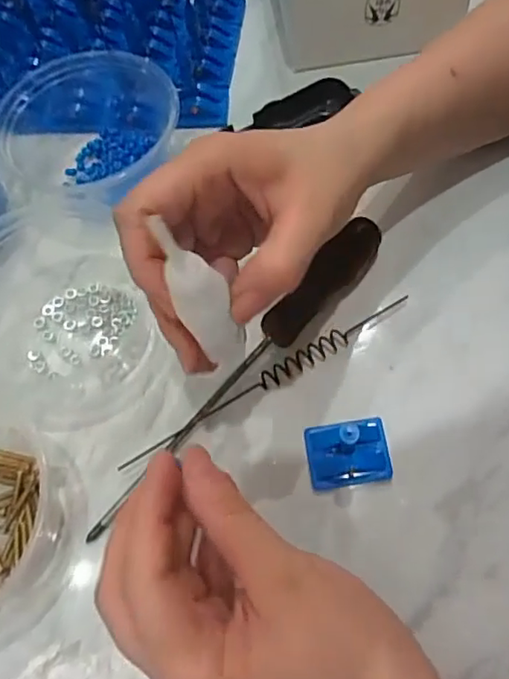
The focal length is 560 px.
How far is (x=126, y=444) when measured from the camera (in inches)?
13.09

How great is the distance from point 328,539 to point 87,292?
8.31 inches

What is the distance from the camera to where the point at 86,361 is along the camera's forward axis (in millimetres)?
352

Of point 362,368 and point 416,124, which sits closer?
point 416,124

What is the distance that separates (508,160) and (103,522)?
347 millimetres

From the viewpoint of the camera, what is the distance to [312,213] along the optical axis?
0.783 ft

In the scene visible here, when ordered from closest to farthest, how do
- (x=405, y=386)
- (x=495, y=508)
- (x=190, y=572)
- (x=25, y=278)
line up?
(x=190, y=572), (x=495, y=508), (x=405, y=386), (x=25, y=278)

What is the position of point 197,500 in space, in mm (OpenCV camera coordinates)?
(-20, 60, 211)

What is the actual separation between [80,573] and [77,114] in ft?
1.039

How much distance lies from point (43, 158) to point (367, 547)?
1.148ft

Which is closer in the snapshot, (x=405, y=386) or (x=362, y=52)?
(x=405, y=386)

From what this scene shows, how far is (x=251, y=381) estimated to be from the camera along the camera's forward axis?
12.92 inches

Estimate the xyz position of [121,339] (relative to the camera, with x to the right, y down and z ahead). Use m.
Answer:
(-0.079, 0.000, 0.354)

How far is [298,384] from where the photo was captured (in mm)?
332

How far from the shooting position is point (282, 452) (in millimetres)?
317

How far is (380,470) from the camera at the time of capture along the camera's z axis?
11.73 inches

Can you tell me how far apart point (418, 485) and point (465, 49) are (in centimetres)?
24.8

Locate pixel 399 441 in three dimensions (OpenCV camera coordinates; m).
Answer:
(0.083, 0.057, 0.309)

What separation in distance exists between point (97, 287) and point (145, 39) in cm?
21.4

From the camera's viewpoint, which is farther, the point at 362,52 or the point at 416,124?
the point at 362,52

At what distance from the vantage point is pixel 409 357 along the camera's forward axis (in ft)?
1.076

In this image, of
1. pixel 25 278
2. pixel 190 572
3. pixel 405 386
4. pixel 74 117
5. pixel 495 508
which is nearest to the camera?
pixel 190 572

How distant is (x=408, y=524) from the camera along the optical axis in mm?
289
